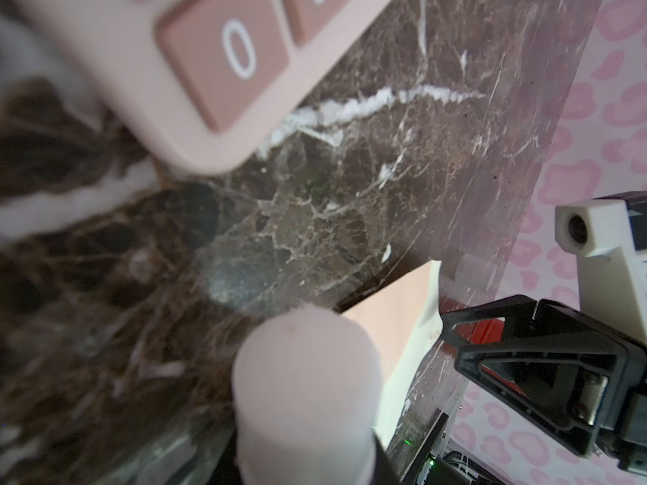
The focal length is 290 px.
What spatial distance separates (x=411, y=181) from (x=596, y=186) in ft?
1.87

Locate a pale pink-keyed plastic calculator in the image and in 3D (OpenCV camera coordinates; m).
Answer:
(168,76), at (-0.020, -0.020, 0.035)

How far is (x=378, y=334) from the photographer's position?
0.467 ft

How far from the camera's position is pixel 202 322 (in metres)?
0.07

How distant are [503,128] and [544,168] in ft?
1.37

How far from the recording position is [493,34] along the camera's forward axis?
0.16 m

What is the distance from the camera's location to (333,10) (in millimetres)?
54

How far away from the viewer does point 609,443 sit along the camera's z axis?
0.18 m

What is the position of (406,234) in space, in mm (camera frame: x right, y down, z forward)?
(41, -4, 149)

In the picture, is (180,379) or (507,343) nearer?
(180,379)

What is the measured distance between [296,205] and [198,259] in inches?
1.20

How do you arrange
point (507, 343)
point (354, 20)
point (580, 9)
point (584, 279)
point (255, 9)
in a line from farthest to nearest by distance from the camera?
1. point (580, 9)
2. point (584, 279)
3. point (507, 343)
4. point (354, 20)
5. point (255, 9)

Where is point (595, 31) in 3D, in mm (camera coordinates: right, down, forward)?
(422, -308, 487)

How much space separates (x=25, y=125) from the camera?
3.6cm

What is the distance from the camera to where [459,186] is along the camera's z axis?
7.59 inches

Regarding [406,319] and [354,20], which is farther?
[406,319]

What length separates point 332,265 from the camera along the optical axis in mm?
105

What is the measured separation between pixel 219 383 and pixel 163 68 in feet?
0.24
